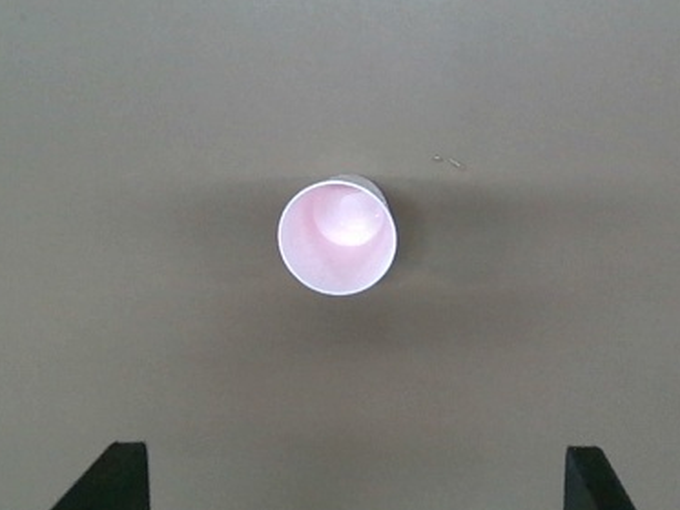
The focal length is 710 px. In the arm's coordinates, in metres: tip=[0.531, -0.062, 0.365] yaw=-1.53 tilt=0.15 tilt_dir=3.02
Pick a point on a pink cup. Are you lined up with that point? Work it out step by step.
Pink cup: pixel (336, 228)
Going straight down, the gripper lands at: (402, 163)
Gap right in the image ~ -0.051 m
Gap up in the image ~ -0.048 m
Image right, in the arm's axes = (cos(yaw), sin(yaw)) = (cos(-1.53), sin(-1.53)) = (0.041, -0.999)
Image up, in the arm's axes = (-sin(yaw), cos(yaw)) = (0.999, 0.041)
Move = gap right * image right + gap up * image up = -0.051 * (0.041, -0.999) + (-0.048) * (0.999, 0.041) = (-0.050, 0.049) m
New position = tip + move = (0.531, -0.062) + (-0.050, 0.049) = (0.481, -0.013) m
Distance to move = sqrt((-0.050)**2 + 0.049**2) = 0.070 m
Lined up (within 0.02 m)? 0.070 >= 0.02, so no
